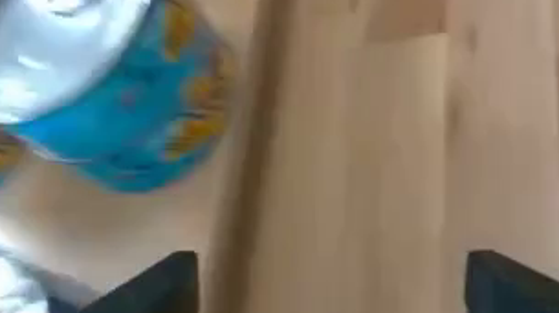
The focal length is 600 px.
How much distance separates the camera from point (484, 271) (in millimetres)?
98

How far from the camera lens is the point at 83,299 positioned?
0.737 feet

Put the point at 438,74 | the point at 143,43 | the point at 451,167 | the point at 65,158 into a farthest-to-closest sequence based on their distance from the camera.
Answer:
1. the point at 438,74
2. the point at 451,167
3. the point at 65,158
4. the point at 143,43

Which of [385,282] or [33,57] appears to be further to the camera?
[385,282]

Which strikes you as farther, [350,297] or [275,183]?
[275,183]

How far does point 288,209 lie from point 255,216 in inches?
0.63

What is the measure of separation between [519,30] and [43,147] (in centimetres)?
19.6

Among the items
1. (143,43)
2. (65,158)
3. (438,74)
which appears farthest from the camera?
(438,74)

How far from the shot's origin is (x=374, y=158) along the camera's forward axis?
25.3cm

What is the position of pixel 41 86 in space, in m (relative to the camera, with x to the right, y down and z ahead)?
(-0.077, -0.022, 0.193)

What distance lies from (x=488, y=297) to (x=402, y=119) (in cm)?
16.6

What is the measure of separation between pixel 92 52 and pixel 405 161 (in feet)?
0.427

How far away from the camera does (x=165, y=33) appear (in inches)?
7.70

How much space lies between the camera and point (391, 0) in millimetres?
289

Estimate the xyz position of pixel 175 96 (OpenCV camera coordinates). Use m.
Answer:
(-0.036, -0.021, 0.207)

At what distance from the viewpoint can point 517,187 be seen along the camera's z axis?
0.731ft

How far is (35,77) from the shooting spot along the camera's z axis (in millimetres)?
196

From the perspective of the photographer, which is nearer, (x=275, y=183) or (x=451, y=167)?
(x=451, y=167)

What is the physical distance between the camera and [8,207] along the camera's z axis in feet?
0.872

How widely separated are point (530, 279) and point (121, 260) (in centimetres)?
16.7

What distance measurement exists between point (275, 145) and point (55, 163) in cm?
9.9

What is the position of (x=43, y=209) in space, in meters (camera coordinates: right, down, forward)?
(-0.102, 0.023, 0.256)

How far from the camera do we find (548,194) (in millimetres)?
216
